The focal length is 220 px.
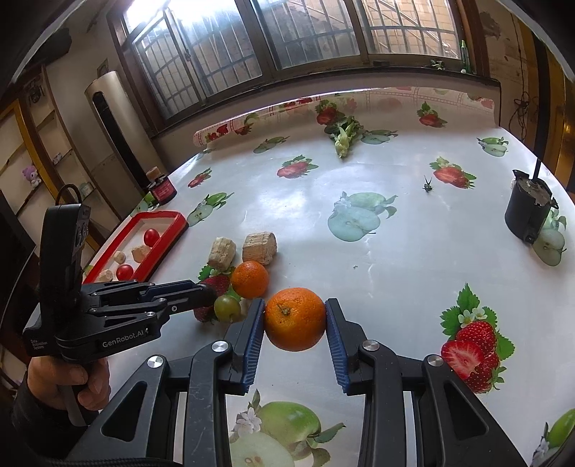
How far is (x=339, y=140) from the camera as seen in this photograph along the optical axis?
366 millimetres

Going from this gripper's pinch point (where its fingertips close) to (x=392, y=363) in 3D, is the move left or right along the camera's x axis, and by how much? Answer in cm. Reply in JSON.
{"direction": "right", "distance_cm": 3.5}

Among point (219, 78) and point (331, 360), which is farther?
point (219, 78)

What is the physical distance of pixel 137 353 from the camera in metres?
0.199

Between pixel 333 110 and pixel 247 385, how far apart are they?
60.4 cm

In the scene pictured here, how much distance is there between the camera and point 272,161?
43.3cm

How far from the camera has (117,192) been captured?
166.1 centimetres

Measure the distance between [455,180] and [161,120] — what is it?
243.6 centimetres

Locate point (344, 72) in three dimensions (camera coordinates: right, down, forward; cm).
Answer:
(28.4, -96.4, 91.5)

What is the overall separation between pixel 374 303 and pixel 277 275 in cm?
10.2

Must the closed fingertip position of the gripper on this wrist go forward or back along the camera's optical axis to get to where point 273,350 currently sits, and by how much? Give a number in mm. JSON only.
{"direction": "forward", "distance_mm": 43}

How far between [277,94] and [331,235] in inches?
52.06

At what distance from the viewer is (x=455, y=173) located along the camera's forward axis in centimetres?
25.8

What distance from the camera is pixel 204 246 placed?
0.298 m

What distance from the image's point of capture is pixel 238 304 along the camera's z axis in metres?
0.196

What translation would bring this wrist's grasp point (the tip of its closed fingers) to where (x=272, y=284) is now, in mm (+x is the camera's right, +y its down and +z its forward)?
(-22, 1, 92)

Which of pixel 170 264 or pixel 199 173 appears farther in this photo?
pixel 199 173

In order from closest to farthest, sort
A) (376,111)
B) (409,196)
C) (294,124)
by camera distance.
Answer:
(409,196) < (376,111) < (294,124)

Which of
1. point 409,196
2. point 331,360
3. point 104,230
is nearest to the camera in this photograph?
point 331,360

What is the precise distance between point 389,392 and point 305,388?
11.2 cm

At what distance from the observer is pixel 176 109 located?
1.676 meters

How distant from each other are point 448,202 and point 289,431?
295 millimetres

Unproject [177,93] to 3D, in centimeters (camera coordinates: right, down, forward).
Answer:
(-112.7, -149.5, 154.2)

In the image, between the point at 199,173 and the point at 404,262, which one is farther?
the point at 199,173

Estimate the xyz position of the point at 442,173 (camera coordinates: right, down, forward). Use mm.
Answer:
(225, -112, 266)

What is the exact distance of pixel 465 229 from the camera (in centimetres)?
19.3

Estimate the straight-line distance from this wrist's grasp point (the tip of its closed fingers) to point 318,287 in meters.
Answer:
0.079
